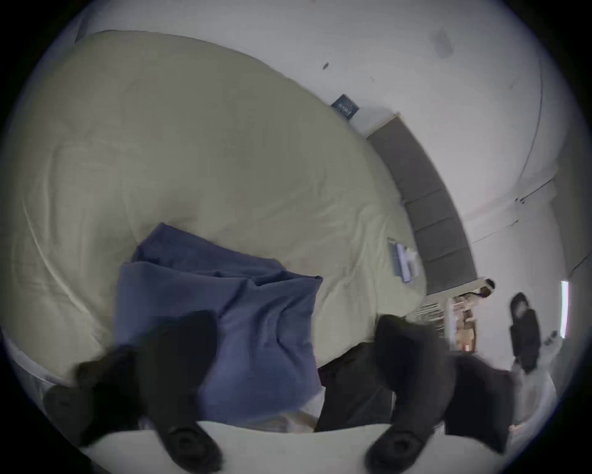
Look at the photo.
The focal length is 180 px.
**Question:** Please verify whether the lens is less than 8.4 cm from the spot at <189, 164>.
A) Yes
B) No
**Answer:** B

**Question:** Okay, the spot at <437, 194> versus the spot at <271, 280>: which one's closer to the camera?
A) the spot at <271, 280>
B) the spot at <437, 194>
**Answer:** A

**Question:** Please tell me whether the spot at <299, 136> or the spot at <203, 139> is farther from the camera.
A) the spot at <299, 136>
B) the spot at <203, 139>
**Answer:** A

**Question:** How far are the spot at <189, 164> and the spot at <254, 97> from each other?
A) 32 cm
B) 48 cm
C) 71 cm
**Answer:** A

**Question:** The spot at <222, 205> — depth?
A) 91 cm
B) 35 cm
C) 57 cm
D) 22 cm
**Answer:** D

